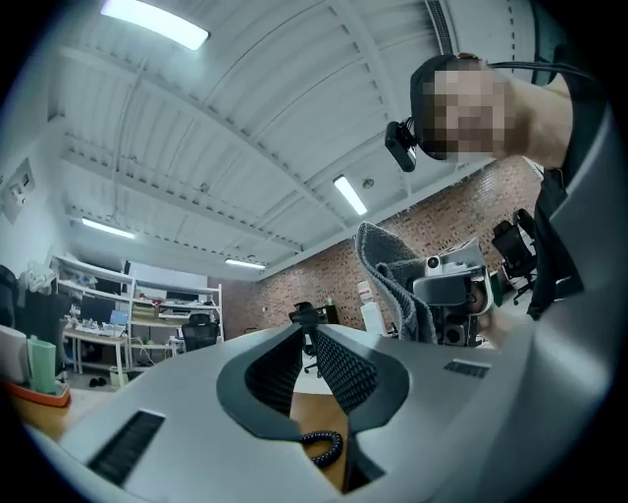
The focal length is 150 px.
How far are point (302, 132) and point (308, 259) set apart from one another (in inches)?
128.12

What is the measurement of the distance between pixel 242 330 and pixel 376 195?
653.8 centimetres

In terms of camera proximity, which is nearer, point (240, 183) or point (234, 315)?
point (240, 183)

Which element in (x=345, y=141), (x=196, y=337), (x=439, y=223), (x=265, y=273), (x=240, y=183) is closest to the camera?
(x=196, y=337)

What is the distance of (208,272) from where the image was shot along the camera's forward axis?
12.814 ft

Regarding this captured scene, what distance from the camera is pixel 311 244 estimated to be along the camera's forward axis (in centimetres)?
447.4

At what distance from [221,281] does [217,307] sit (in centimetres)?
245.7

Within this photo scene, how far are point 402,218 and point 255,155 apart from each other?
329.3 centimetres

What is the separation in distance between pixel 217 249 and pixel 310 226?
102.38 inches

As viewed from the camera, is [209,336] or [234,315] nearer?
[209,336]

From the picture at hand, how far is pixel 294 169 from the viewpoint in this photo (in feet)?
7.155

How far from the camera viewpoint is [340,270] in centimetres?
372.3

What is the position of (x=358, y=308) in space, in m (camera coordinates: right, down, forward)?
(1.075, 1.349, 3.256)

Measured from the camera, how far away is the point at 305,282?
4215 mm

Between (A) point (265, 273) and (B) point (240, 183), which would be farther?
(A) point (265, 273)

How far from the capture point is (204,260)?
12.376 feet

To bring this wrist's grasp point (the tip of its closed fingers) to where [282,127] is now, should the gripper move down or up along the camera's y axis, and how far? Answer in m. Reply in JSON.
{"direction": "up", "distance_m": 1.625}

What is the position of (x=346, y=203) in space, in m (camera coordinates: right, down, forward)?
(0.765, -1.065, 3.183)

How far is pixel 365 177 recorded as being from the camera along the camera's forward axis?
2580 millimetres

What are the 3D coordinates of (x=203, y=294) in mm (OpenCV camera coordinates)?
(-2771, 1092, 3201)

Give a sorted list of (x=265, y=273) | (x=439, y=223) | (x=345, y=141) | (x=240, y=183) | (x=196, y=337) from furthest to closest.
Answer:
(x=265, y=273) → (x=439, y=223) → (x=240, y=183) → (x=345, y=141) → (x=196, y=337)

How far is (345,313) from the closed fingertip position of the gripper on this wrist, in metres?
3.671

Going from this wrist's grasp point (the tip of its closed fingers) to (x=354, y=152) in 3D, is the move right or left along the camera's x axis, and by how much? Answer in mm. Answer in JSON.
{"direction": "right", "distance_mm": 661}

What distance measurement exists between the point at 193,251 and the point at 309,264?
3.207 m

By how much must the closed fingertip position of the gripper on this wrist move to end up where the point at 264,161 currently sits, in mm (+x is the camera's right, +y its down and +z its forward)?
(-660, -1271, 1669)

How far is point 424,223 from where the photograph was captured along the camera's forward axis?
288.9cm

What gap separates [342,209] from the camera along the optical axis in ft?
10.964
